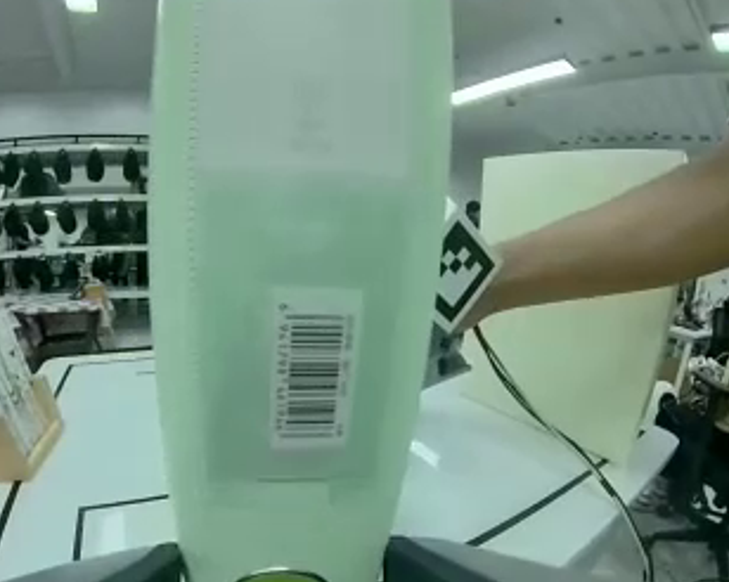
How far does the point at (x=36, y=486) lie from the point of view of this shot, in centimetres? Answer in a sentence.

Judging by eye, the point at (x=36, y=486) is 16.9 cm from the camera.

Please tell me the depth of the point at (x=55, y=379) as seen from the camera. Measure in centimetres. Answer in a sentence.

In camera coordinates, the point at (x=55, y=379) has a depth of 36.8 cm.

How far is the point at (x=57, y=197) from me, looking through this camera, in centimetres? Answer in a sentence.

Looking through the camera, the point at (x=57, y=197) is about 220.2 cm away.

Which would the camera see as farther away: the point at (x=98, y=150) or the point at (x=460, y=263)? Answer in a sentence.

Of the point at (x=98, y=150) and the point at (x=460, y=263), the more remote from the camera is the point at (x=98, y=150).

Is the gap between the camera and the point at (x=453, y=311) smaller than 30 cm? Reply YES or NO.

YES

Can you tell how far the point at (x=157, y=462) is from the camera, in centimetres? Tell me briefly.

The point at (x=157, y=462) sits 24.2 cm from the camera.

